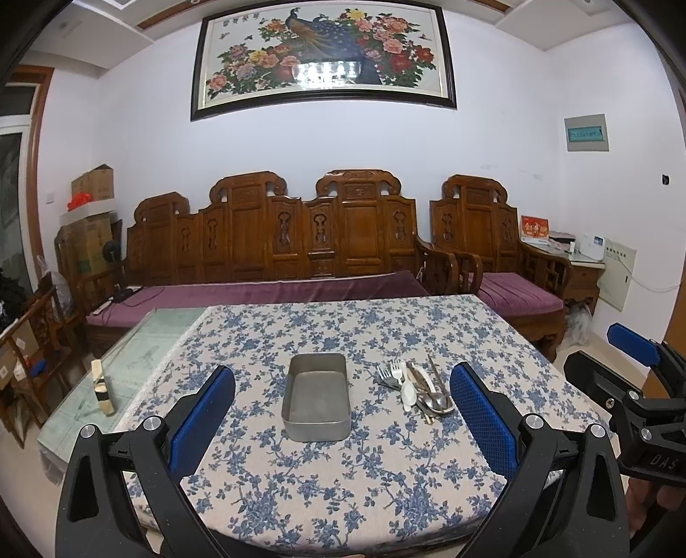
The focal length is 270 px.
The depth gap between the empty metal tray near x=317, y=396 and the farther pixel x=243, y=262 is 106.6 cm.
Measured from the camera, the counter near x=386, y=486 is 31.1 cm away.
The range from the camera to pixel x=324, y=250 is 159.0 cm.
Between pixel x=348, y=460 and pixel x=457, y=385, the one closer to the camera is pixel x=457, y=385.
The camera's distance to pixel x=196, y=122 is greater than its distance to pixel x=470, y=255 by 28.9 cm.
